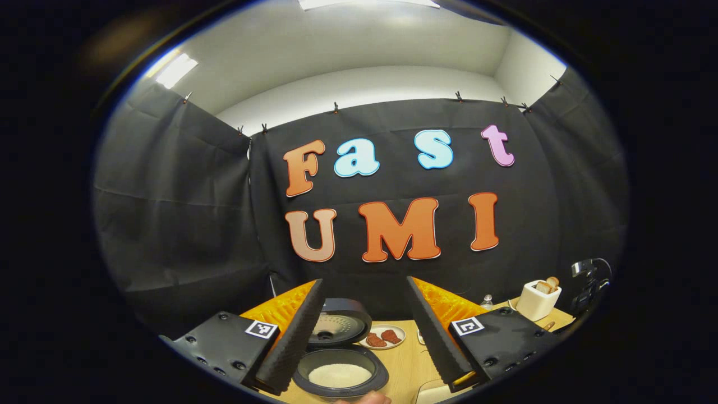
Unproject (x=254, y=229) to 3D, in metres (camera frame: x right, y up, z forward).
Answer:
(-0.665, -0.192, 0.991)

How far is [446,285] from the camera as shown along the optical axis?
685 mm

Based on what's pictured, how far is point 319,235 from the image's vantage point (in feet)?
2.993

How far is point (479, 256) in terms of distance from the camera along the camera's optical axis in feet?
2.145

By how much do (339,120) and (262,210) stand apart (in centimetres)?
78.0

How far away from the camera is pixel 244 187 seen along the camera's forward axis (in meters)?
0.984

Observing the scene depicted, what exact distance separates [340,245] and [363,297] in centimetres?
33.9

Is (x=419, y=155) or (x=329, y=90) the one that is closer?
(x=419, y=155)

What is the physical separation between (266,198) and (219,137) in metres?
0.548

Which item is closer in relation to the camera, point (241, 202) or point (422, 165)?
point (422, 165)

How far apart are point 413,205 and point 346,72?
1.831 m

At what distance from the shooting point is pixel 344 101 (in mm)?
1077

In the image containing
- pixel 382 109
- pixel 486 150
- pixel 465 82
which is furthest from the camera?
pixel 465 82

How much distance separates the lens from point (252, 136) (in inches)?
43.03

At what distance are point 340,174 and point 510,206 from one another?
0.874 meters

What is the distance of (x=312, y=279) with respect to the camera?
0.906m

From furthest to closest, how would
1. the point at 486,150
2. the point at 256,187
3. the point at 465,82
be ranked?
1. the point at 465,82
2. the point at 256,187
3. the point at 486,150

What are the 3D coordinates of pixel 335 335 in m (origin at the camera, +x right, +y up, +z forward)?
(-0.063, -0.396, 0.347)

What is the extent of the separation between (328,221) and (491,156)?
91.5 cm

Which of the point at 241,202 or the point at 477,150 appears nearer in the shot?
the point at 477,150

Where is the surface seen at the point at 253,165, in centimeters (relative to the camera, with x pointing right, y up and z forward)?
(-71.6, 28.8, 104.8)

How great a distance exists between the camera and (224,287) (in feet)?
1.941

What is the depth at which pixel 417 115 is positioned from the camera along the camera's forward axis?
826mm
